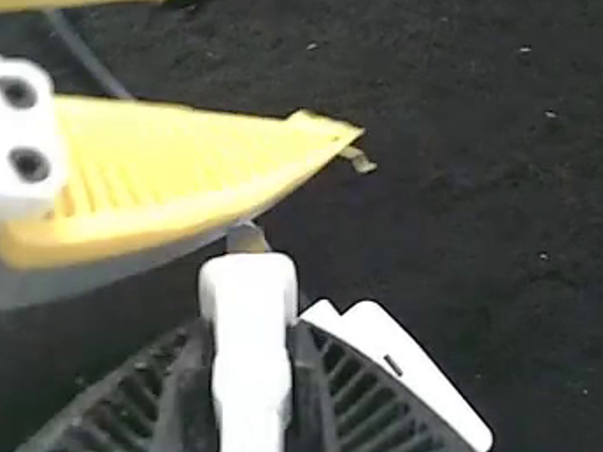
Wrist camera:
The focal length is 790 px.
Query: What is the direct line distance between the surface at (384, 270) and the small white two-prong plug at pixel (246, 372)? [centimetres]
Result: Roughly 11.4 centimetres.
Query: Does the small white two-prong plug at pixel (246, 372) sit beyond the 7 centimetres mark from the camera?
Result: Yes.
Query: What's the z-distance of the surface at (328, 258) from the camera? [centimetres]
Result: Roughly 22.6 centimetres.
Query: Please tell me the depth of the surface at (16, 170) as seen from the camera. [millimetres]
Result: Roughly 95 millimetres.
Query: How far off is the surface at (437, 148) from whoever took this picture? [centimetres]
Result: Roughly 23.9 centimetres.
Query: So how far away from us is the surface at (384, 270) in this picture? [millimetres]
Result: Roughly 227 millimetres.
